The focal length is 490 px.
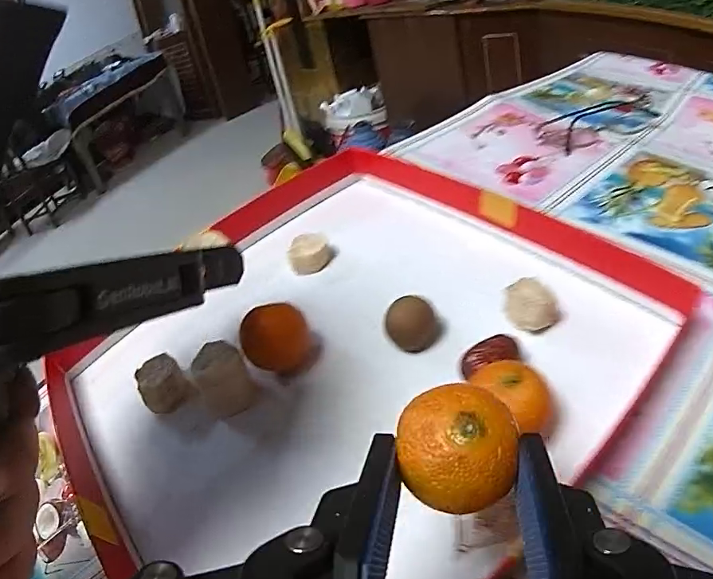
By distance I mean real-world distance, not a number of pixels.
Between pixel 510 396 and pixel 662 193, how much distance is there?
0.223 meters

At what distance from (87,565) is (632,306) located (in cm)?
29.1

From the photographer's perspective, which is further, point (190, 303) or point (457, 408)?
point (190, 303)

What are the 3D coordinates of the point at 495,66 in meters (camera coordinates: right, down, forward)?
(0.384, -0.670, 1.309)

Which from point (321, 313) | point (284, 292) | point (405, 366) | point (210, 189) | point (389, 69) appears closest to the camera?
point (405, 366)

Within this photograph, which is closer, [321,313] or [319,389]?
[319,389]

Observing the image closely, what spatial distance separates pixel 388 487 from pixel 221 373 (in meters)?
0.130

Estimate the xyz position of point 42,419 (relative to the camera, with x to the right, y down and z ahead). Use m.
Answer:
(-0.203, 0.075, 0.257)

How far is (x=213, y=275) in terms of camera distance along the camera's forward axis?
0.633ft

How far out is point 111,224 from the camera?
2587 millimetres

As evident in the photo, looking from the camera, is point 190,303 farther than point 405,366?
No

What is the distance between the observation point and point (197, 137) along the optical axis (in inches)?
132.38

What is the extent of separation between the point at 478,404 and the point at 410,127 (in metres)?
1.561

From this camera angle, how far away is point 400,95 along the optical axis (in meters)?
1.614

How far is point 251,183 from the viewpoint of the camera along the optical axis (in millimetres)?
2372

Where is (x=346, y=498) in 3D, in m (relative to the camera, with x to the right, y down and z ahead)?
(-0.003, 0.040, 0.090)

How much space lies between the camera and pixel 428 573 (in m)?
0.143

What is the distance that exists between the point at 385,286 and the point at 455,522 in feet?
0.443

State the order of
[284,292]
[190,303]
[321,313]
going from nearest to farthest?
[190,303], [321,313], [284,292]

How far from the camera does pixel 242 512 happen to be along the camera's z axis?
0.178m

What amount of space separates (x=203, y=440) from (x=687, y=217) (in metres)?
0.306

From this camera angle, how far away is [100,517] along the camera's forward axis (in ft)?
0.568

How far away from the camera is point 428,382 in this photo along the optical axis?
0.204m
